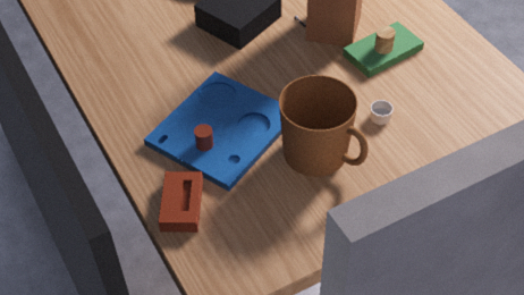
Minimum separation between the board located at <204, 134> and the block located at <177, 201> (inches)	0.2 in
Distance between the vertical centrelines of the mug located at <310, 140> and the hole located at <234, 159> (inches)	4.3 in
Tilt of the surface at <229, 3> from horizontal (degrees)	0°
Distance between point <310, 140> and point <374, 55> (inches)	9.9 in
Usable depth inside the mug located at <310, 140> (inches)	3.6 in
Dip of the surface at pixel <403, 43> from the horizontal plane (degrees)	0°
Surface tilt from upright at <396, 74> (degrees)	90°
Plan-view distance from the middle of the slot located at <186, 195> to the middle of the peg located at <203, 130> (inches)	3.7 in
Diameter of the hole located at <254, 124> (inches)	1.8 in
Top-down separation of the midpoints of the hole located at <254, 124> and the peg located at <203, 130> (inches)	3.0 in
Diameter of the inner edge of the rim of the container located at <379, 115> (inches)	1.1 in
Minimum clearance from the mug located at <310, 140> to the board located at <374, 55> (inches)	4.7 in
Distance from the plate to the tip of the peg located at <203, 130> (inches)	1.1 in
